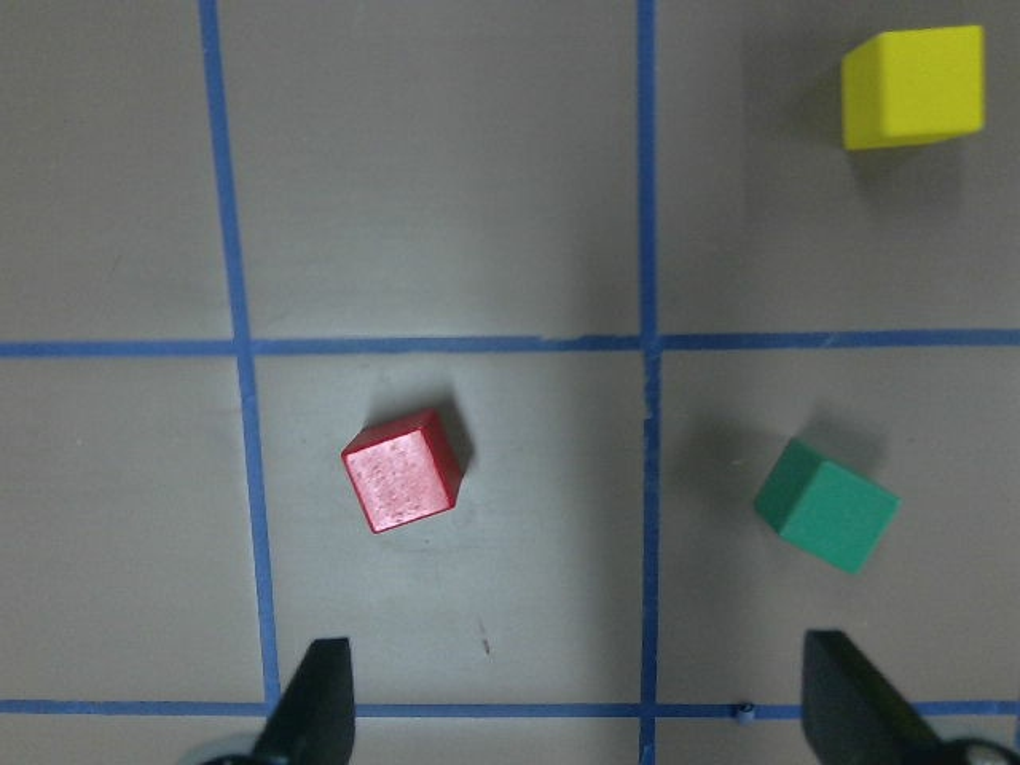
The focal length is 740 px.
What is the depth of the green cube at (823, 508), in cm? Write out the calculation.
Physical size ≈ 4.8 cm
Endpoints: (802, 547), (846, 469)
Size in the image = sqrt((846 - 802)^2 + (547 - 469)^2) = 90 px
Distance = focal length * physical size / size in the image = 740 * 4.8 / 90 = 39.5 cm
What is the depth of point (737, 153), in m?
0.41
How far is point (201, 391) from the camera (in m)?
0.44
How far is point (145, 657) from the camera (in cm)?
47.5
